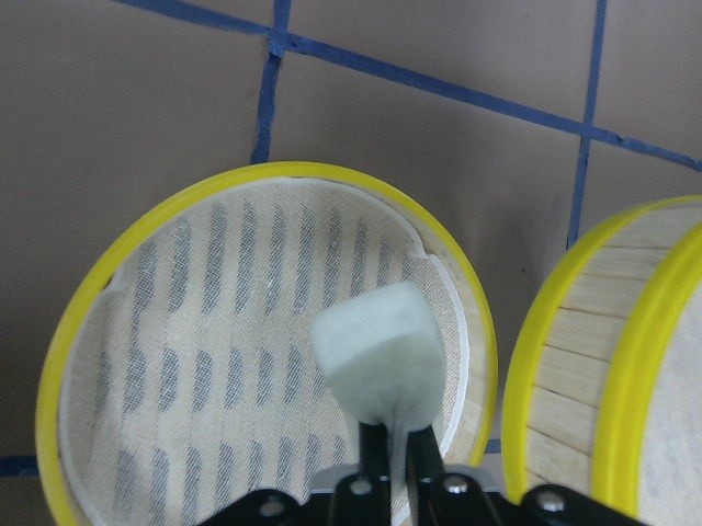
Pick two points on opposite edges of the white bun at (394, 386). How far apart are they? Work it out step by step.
Actual size ~ 3.6 cm
Opposite edges: (344, 411), (447, 360)
Size in the image = sqrt((447 - 344)**2 + (411 - 360)**2) = 115 px
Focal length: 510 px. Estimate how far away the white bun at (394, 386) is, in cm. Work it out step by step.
Depth = focal length * actual size / size in the image = 510 * 3.6 / 115 = 16.0 cm
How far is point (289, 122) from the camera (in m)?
0.309
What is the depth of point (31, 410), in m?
0.270
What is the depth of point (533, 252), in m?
0.391
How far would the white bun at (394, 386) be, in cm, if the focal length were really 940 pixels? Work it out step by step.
Depth = focal length * actual size / size in the image = 940 * 3.6 / 115 = 29.4 cm
